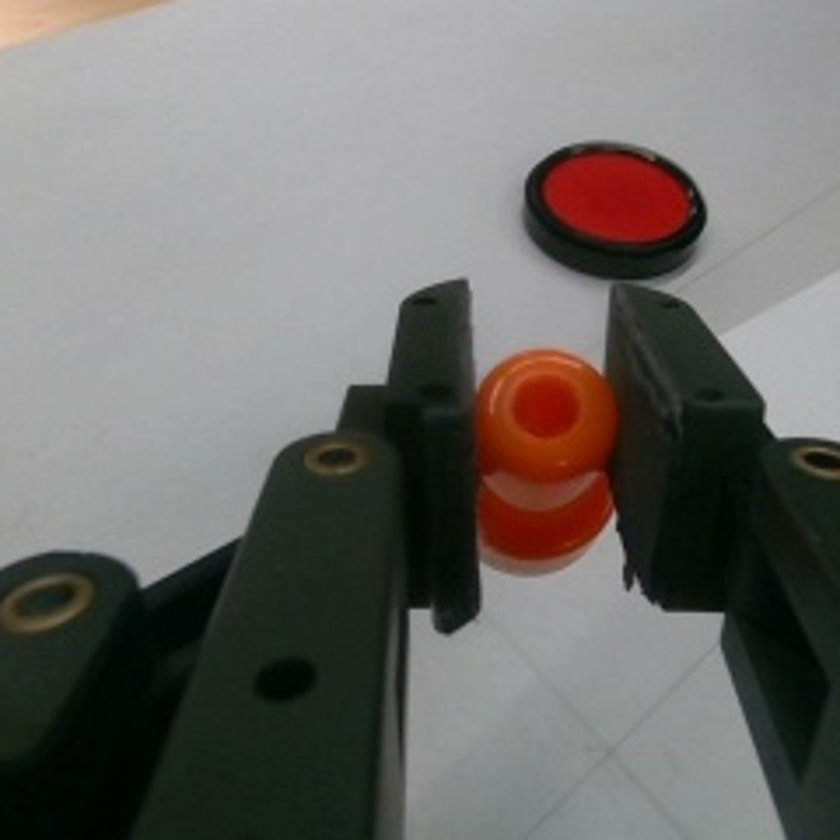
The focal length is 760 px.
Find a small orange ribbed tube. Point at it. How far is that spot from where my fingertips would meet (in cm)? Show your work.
Where the fingertips would meet: pixel (520, 387), depth ≈ 10.8 cm
Small orange ribbed tube: pixel (544, 400), depth ≈ 10.6 cm
Ahead = object depth - fingertip depth = 10.6 - 10.8 = -0.2 cm
Right of the fingertips ≈ 0.3 cm
Down from the fingertips ≈ 0.2 cm
Total distance = sqrt(ahead^2 + right^2 + down^2) = sqrt((-0.2)^2 + 0.3^2 + 0.2^2) = 0.4 cm
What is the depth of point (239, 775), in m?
0.046
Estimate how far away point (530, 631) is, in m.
0.191
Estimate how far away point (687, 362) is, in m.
0.092
